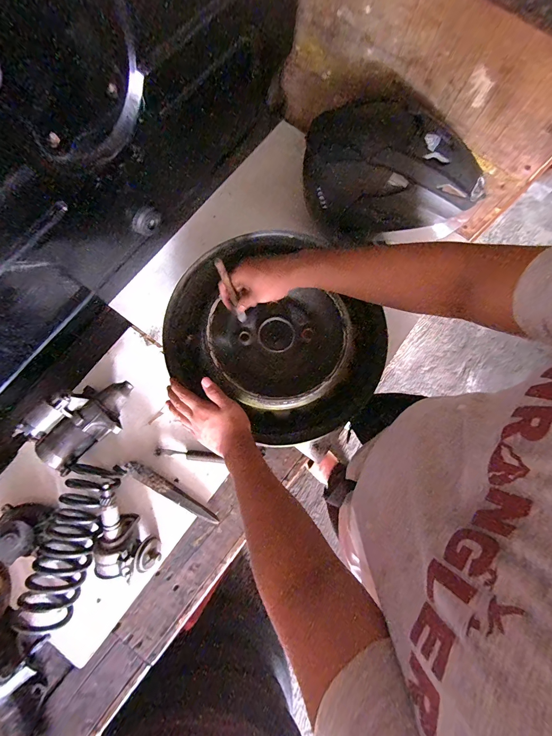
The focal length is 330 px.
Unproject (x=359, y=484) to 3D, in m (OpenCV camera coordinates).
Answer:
(0.103, 0.144, 0.408)

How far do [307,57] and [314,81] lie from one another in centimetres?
5.6

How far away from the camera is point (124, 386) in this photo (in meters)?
0.649

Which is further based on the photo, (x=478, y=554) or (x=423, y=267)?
(x=423, y=267)

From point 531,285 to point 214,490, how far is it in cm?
60.3

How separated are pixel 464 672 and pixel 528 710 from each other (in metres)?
0.031

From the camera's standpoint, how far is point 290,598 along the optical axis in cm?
29.7

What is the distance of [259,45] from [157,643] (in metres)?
1.151

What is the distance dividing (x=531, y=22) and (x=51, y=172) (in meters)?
0.808

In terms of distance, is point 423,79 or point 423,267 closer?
point 423,267

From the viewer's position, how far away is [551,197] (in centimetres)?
160.6

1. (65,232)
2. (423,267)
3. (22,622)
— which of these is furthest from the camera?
(65,232)

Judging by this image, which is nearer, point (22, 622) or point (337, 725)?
point (337, 725)

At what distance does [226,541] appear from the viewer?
0.656 meters

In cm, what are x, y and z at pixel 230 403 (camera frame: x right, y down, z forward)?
(-6.9, 5.4, 50.2)

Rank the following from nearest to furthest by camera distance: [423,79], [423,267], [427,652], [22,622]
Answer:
[427,652]
[423,267]
[22,622]
[423,79]

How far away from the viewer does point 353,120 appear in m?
0.545

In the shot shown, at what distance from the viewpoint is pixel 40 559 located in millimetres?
560

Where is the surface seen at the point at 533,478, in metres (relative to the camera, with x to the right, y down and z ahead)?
(0.156, 0.067, 0.200)

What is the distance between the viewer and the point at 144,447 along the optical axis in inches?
26.23

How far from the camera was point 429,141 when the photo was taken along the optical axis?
0.534 metres

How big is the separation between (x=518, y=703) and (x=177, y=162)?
88.4cm

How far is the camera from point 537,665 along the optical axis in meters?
0.148
